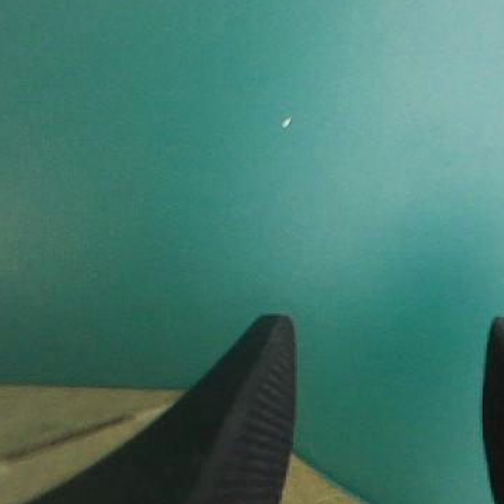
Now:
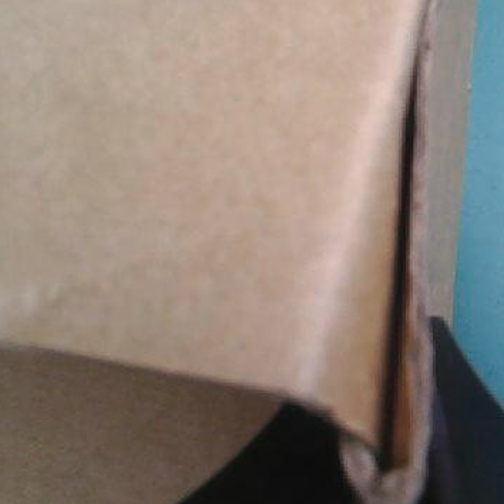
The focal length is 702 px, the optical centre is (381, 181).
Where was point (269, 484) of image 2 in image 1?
on the gripper
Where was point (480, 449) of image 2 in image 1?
on the gripper
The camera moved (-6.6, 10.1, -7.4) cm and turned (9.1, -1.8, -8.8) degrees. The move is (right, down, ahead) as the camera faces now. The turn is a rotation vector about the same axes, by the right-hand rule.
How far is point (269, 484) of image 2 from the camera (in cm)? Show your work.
In image 1: it moves with the camera, so can't triangulate
Depth ≈ 7.1 cm
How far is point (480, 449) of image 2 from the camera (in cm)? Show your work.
In image 1: it moves with the camera, so can't triangulate
Depth ≈ 7.9 cm
